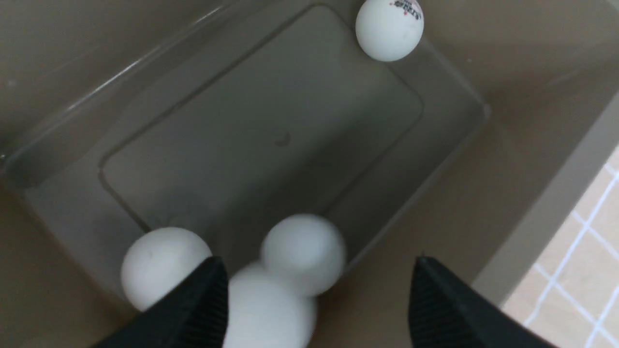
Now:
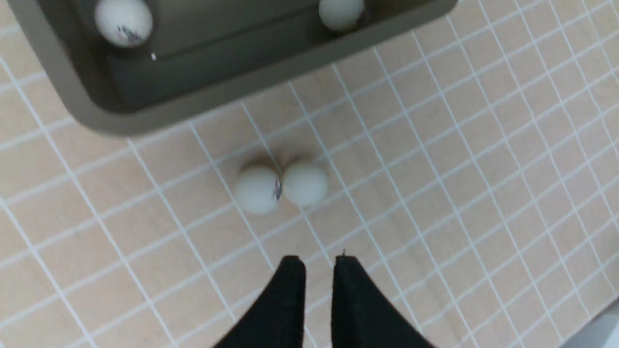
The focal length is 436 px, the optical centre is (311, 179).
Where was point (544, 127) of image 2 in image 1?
out of view
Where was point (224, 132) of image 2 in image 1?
out of view
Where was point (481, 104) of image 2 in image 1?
out of view
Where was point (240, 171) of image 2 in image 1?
out of view
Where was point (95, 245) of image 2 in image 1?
out of view
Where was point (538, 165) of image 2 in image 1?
out of view
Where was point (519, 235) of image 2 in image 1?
out of view
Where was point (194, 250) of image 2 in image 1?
out of view
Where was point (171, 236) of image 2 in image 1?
out of view
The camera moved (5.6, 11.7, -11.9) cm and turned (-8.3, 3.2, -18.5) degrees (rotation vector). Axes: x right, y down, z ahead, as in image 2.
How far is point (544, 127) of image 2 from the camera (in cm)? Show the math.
In image 1: out of view, so can't triangulate
Estimated depth ≈ 48.4 cm
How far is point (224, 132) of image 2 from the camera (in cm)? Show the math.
In image 1: out of view, so can't triangulate
Estimated depth ≈ 36.5 cm
